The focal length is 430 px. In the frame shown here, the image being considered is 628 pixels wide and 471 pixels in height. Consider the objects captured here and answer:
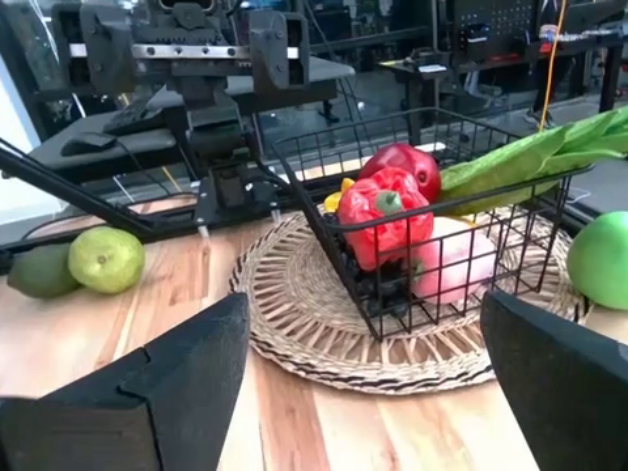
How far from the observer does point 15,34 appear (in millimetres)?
3201

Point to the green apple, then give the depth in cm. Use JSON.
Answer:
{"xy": [624, 259], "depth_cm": 32.3}

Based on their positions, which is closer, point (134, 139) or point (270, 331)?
point (270, 331)

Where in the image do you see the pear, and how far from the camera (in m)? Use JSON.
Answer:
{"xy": [106, 258], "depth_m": 0.480}

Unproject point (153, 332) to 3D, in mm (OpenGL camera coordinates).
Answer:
(-160, -97, -429)

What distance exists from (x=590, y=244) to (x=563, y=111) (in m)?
3.654

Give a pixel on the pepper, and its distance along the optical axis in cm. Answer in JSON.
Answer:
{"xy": [380, 211], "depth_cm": 31.3}

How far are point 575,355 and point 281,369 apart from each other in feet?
1.015

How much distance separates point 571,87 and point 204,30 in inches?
160.46

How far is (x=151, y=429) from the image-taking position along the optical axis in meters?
0.059

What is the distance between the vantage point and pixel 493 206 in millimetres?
355

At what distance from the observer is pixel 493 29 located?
2.024 meters

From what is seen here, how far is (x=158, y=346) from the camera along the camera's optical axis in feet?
0.247

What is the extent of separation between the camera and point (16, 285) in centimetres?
50.0

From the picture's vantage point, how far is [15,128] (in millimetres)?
3209

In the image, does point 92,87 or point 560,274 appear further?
point 560,274

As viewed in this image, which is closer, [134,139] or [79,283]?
[79,283]

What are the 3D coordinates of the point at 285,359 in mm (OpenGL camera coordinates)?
(-23, -104, -356)

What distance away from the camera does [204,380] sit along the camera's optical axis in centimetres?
7.7

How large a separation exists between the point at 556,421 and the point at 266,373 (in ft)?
1.000
